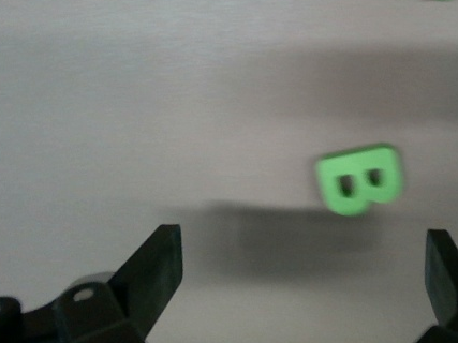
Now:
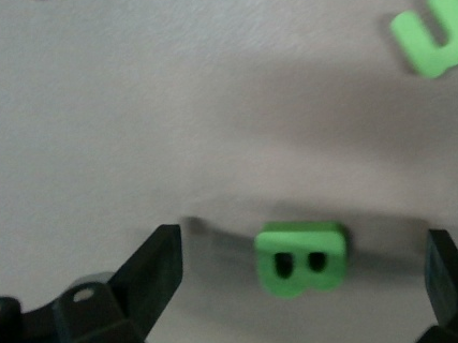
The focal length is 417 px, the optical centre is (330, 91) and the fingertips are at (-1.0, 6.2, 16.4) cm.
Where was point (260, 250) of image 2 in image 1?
[323, 177]
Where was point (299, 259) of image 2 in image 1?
[358, 178]
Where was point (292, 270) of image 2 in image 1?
[353, 189]
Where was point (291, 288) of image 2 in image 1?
[355, 203]
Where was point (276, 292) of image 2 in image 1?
[342, 209]
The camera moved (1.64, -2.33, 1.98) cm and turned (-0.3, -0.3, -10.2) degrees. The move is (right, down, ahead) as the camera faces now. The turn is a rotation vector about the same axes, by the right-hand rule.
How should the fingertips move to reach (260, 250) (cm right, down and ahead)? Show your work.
Same point in image 1: (323, 177)
Lens distortion: small
With the camera's turn undone = (323, 177) rotated by (0.3, 0.3, 10.2) degrees = (310, 172)
Parallax in y = 172 - 250 = -78 px
Pixels from centre = 172 - 91 = 81 px
Depth = (focal length · move down - pixels from centre · move ahead) / parallax = (417 · (-2.33) - 81 · 1.98) / (-78) = (-971.61 - 160.38) / (-78) = -1131.99 / (-78) = 14.5 cm
Right of the camera = (x - centre x) · depth / focal length = (260 - 330) · 14.5 / 417 = -2.4 cm
Down from the camera = (y - centre y) · depth / focal length = (250 - 91) · 14.5 / 417 = 5.5 cm
From the fingertips = (right, down, depth) - fingertips = (-2.4, 5.5, 14.5) - (-1.0, 6.2, 16.4) = (-1.4, -0.7, -1.9) cm
If I closed now, would that point be between the fingertips? yes
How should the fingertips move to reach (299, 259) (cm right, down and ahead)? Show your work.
Same point in image 1: (358, 178)
Lens distortion: small
With the camera's turn undone = (358, 178) rotated by (0.3, 0.3, 10.2) degrees = (345, 180)
Parallax in y = 180 - 259 = -79 px
Pixels from centre = 180 - 91 = 89 px
Depth = (focal length · move down - pixels from centre · move ahead) / parallax = (417 · (-2.33) - 89 · 1.98) / (-79) = (-971.61 - 176.22) / (-79) = -1147.83 / (-79) = 14.5 cm
Right of the camera = (x - centre x) · depth / focal length = (299 - 330) · 14.5 / 417 = -1.1 cm
Down from the camera = (y - centre y) · depth / focal length = (259 - 91) · 14.5 / 417 = 5.8 cm
From the fingertips = (right, down, depth) - fingertips = (-1.1, 5.8, 14.5) - (-1.0, 6.2, 16.4) = (-0.1, -0.4, -1.9) cm
If I closed now, would that point be between the fingertips? yes
